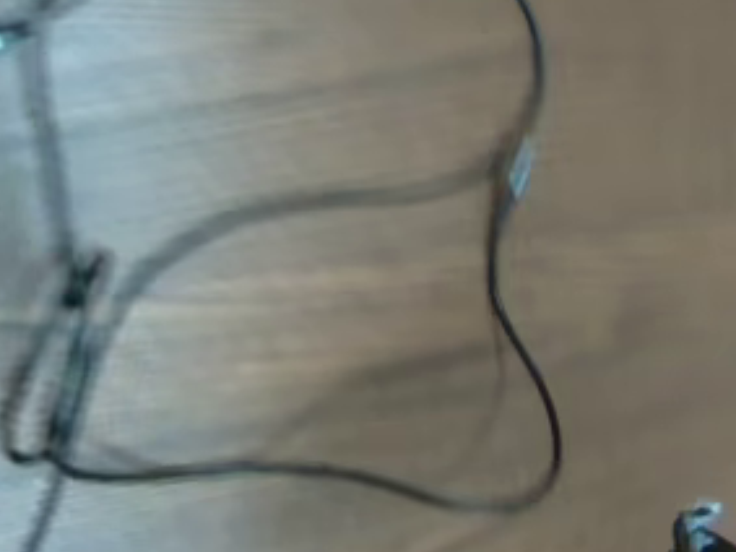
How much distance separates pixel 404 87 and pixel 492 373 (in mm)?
177

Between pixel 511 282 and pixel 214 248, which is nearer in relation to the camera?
pixel 214 248

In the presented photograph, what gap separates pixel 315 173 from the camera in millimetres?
433

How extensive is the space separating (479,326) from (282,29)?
0.20 meters

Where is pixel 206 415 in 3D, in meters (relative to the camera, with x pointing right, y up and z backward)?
(-0.081, -0.069, -0.419)

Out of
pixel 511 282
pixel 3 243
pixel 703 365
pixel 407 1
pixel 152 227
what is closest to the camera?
pixel 3 243

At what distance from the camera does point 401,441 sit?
48.1 cm

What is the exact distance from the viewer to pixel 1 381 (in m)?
0.37

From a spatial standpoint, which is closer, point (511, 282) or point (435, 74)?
point (435, 74)

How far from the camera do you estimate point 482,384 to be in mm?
505

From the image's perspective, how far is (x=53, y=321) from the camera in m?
0.38

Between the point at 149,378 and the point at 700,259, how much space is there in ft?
1.27

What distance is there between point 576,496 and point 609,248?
16.1cm

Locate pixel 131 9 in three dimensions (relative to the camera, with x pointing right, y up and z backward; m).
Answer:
(-0.108, 0.121, -0.377)

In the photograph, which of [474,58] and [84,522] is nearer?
[84,522]

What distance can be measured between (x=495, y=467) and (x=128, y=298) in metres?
0.25

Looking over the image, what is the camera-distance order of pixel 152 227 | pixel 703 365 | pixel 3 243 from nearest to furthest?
pixel 3 243, pixel 152 227, pixel 703 365

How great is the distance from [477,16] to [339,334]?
0.19 meters

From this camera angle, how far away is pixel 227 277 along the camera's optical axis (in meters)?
0.42

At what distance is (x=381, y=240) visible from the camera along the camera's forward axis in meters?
0.46

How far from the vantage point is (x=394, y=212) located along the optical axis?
0.46 metres

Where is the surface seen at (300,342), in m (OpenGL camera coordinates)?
(-0.036, -0.034, -0.440)

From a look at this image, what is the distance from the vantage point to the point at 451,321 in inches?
19.22
